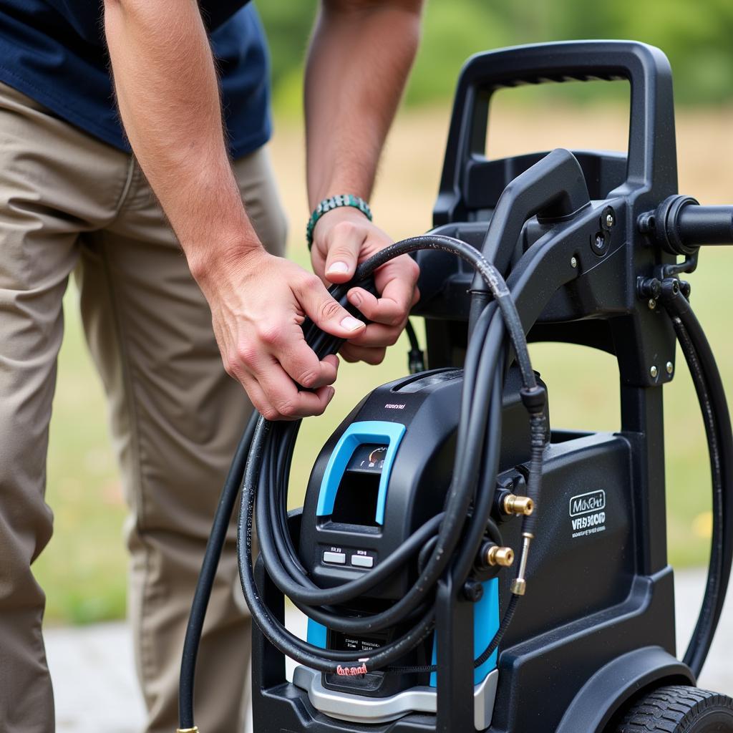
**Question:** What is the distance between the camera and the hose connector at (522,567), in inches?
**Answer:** Around 60.4 in.

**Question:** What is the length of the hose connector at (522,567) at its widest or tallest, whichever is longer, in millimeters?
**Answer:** Around 58 mm.

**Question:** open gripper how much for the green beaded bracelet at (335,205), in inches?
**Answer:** Around 2.9 in.

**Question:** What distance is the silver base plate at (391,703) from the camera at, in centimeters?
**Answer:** Around 158.5 cm.

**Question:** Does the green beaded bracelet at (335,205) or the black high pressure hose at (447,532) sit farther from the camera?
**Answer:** The green beaded bracelet.

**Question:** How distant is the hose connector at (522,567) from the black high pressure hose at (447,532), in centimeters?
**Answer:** Around 9.5 cm.

